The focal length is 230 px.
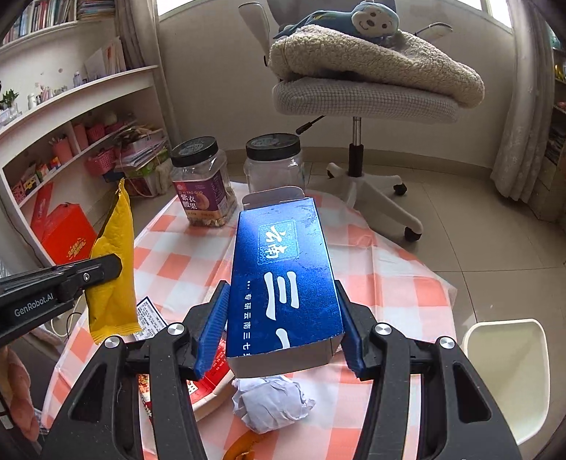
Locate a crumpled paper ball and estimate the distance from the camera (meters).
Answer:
[270, 403], 0.152 meters

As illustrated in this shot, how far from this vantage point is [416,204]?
879 millimetres

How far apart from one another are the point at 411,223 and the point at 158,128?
1.412m

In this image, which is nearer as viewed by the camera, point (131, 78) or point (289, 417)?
point (289, 417)

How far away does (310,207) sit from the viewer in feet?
0.502

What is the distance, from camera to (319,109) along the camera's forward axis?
0.389 m

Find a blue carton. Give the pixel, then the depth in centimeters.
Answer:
(281, 277), 11.5 centimeters

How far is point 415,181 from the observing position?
1030mm

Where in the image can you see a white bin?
(508, 376)

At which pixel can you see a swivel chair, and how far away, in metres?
(358, 97), 0.359 metres

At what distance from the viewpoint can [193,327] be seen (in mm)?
80

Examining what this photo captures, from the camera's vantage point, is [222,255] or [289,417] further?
[222,255]

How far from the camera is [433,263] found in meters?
0.633

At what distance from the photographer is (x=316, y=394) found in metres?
0.206

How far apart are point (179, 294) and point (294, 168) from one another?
0.919 feet

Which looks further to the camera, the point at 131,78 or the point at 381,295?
the point at 131,78

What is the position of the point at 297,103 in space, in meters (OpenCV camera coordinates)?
(0.029, -0.242, 0.388)

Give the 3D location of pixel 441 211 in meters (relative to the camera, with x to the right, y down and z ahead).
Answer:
(0.706, -0.083, 0.828)

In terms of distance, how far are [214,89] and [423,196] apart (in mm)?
1239

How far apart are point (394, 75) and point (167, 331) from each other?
527 millimetres

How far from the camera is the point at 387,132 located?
106.4 centimetres
